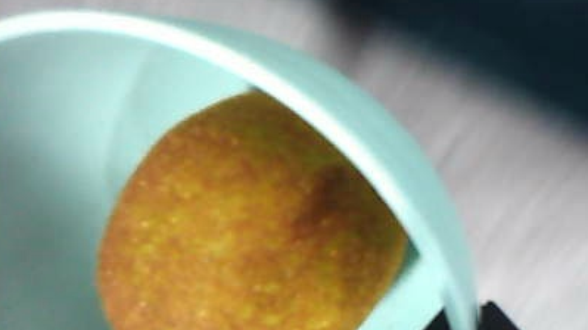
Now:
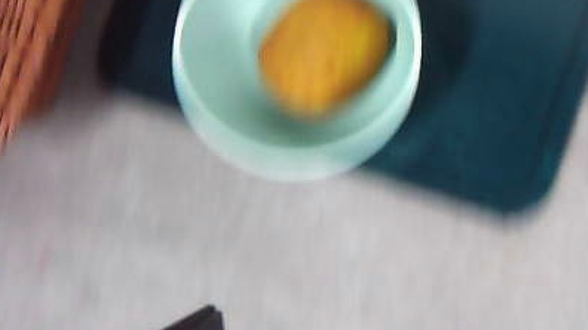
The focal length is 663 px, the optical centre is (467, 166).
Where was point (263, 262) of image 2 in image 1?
hidden
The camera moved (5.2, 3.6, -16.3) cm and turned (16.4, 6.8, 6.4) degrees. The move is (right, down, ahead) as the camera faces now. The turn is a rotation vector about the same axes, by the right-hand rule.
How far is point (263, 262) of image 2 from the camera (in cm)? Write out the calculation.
Match in image 1: hidden, so can't triangulate
Depth ≈ 37.5 cm
